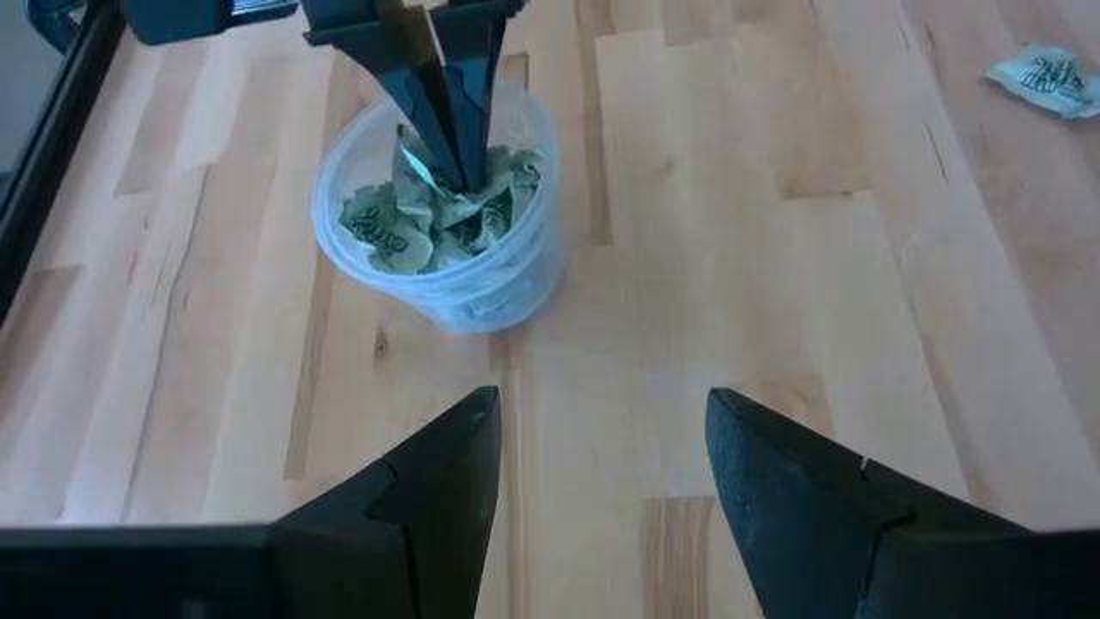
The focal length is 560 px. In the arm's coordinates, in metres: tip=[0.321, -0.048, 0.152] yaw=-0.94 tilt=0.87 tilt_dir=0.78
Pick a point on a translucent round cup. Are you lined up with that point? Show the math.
Translucent round cup: pixel (478, 298)
Where the gripper would land if lowered straight down: (639, 524)
Gap right in the picture ≈ -0.058 m
Gap up in the picture ≈ 0.082 m
Picture right, in the arm's axes = (cos(yaw), sin(yaw)) = (cos(-0.94), sin(-0.94)) = (0.590, -0.808)
Picture up, in the arm's axes = (-sin(yaw), cos(yaw)) = (0.808, 0.590)
Move = gap right * picture right + gap up * picture up = -0.058 * (0.590, -0.808) + 0.082 * (0.808, 0.590) = (0.032, 0.095) m
Target = tip + move = (0.321, -0.048) + (0.032, 0.095) = (0.353, 0.047) m
Distance to move = sqrt(0.032^2 + 0.095^2) = 0.100 m
Lined up (within 0.02 m)? 0.100 >= 0.02, so no
